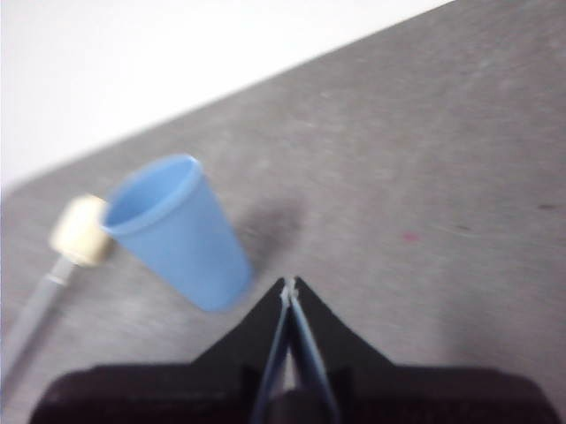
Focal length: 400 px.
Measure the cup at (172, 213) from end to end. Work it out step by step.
Physical span: about 12.8 cm
Endpoints: (130, 177), (249, 281)
Apparent span = sqrt((249 - 130)^2 + (281 - 177)^2) = 158 px
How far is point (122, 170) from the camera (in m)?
0.704
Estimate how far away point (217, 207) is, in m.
0.303
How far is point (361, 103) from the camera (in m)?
0.506
